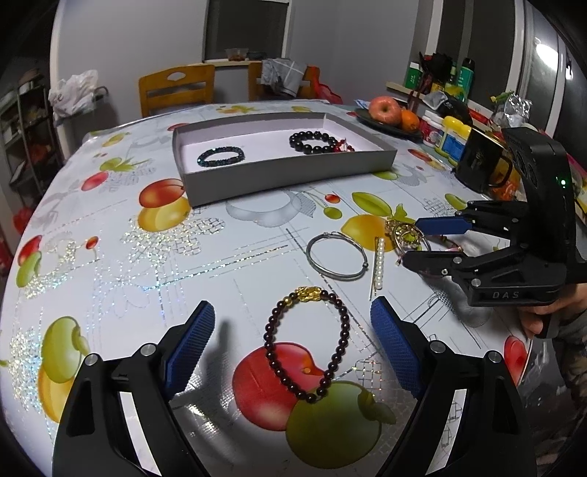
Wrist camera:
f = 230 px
What's the distance from my viewpoint to the point at column 161, row 364?
Answer:
6.5 centimetres
Which is nearer to us in this shot, the point at column 290, row 397 or the point at column 233, row 120?
Answer:
The point at column 290, row 397
Which is more close to camera, the point at column 445, row 339 or the point at column 348, row 397?
Answer:
The point at column 348, row 397
How far is the point at column 234, row 70 from where the picture was taken?
Answer:
101.0 centimetres
